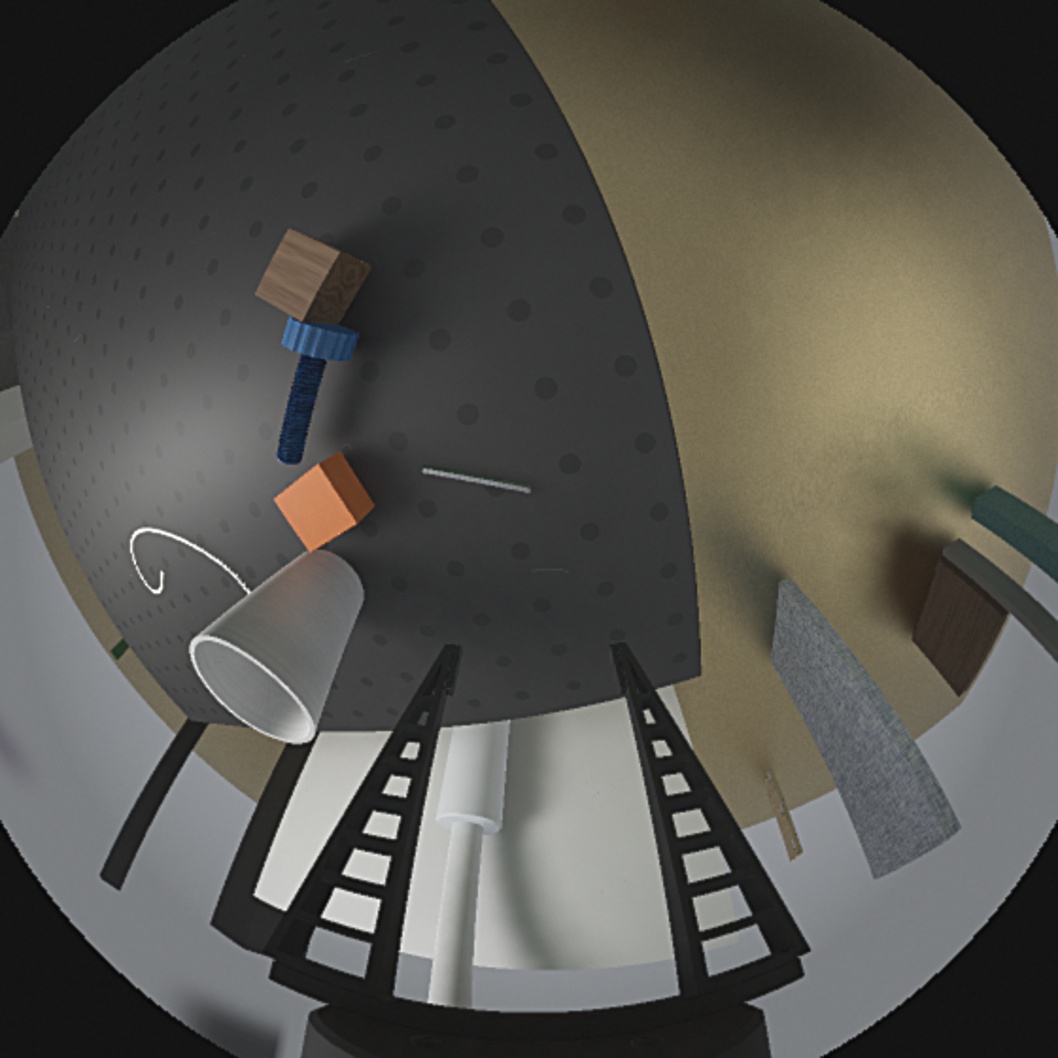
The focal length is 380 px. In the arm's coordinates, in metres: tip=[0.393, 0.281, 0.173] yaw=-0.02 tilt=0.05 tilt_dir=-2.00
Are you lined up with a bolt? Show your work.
Bolt: at (308, 378)
Spot straight below the gripper: (537, 541)
Offset right in the picture ≈ -0.111 m
Offset up in the picture ≈ 0.104 m
Picture right, in the arm's axes = (cos(yaw), sin(yaw)) = (cos(-0.02), sin(-0.02)) = (1.000, -0.020)
Picture up, in the arm's axes = (-sin(yaw), cos(yaw)) = (0.020, 1.000)
Move = offset right × picture right + offset up × picture up = -0.111 × (1.000, -0.020) + 0.104 × (0.020, 1.000) = (-0.109, 0.106) m
New position = tip + move = (0.393, 0.281) + (-0.109, 0.106) = (0.284, 0.387) m
Distance to move = √((-0.109)² + 0.106²) = 0.152 m
Lined up (within 0.02 m)? 0.152 ≥ 0.02, so no
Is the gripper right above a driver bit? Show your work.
Driver bit: at (477, 478)
Spot straight below the gripper: (537, 541)
Offset right in the picture ≈ -0.032 m
Offset up in the picture ≈ 0.039 m
Picture right, in the arm's axes = (cos(yaw), sin(yaw)) = (cos(-0.02), sin(-0.02)) = (1.000, -0.020)
Picture up, in the arm's axes = (-sin(yaw), cos(yaw)) = (0.020, 1.000)
Move = offset right × picture right + offset up × picture up = -0.032 × (1.000, -0.020) + 0.039 × (0.020, 1.000) = (-0.031, 0.040) m
New position = tip + move = (0.393, 0.281) + (-0.031, 0.040) = (0.362, 0.321) m
Distance to move = √((-0.031)² + 0.040²) = 0.051 m
Lined up (within 0.02 m)? 0.051 ≥ 0.02, so no
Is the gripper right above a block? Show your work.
Block: at (325, 501)
Spot straight below the gripper: (537, 541)
Offset right in the picture ≈ -0.113 m
Offset up in the picture ≈ 0.038 m
Picture right, in the arm's axes = (cos(yaw), sin(yaw)) = (cos(-0.02), sin(-0.02)) = (1.000, -0.020)
Picture up, in the arm's axes = (-sin(yaw), cos(yaw)) = (0.020, 1.000)
Move = offset right × picture right + offset up × picture up = -0.113 × (1.000, -0.020) + 0.038 × (0.020, 1.000) = (-0.112, 0.040) m
New position = tip + move = (0.393, 0.281) + (-0.112, 0.040) = (0.281, 0.321) m
Distance to move = √((-0.112)² + 0.040²) = 0.119 m
Lined up (within 0.02 m)? 0.119 ≥ 0.02, so no
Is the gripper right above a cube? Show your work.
Cube: at (312, 278)
Spot straight below the gripper: (537, 541)
Offset right in the picture ≈ -0.097 m
Offset up in the picture ≈ 0.151 m
Picture right, in the arm's axes = (cos(yaw), sin(yaw)) = (cos(-0.02), sin(-0.02)) = (1.000, -0.020)
Picture up, in the arm's axes = (-sin(yaw), cos(yaw)) = (0.020, 1.000)
Move = offset right × picture right + offset up × picture up = -0.097 × (1.000, -0.020) + 0.151 × (0.020, 1.000) = (-0.094, 0.153) m
New position = tip + move = (0.393, 0.281) + (-0.094, 0.153) = (0.299, 0.434) m
Distance to move = √((-0.094)² + 0.153²) = 0.180 m
Lined up (within 0.02 m)? 0.180 ≥ 0.02, so no
